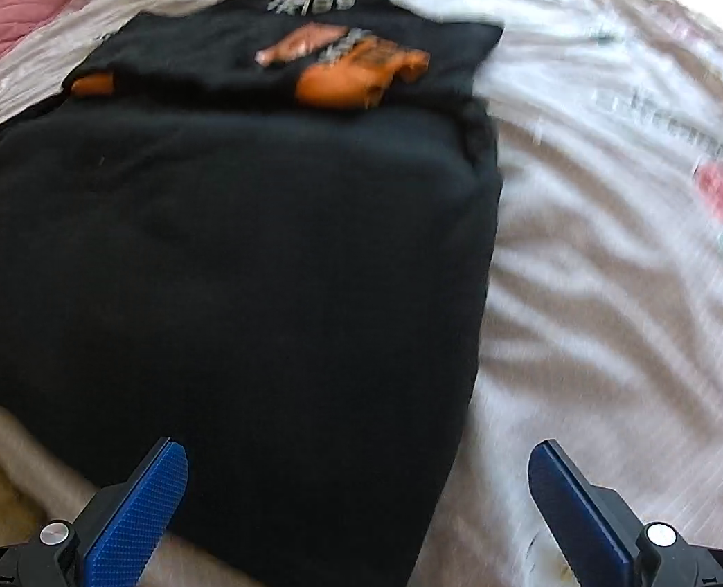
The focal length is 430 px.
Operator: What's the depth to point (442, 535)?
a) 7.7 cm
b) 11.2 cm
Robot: b)
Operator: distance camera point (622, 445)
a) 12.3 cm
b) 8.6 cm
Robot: a)
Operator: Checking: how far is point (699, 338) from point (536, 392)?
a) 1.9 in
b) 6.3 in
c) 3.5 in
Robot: c)
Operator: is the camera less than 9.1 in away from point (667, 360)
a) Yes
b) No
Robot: a)
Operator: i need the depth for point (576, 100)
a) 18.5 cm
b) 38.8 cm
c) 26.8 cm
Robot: c)
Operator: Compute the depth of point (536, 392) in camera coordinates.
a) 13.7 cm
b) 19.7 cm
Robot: a)
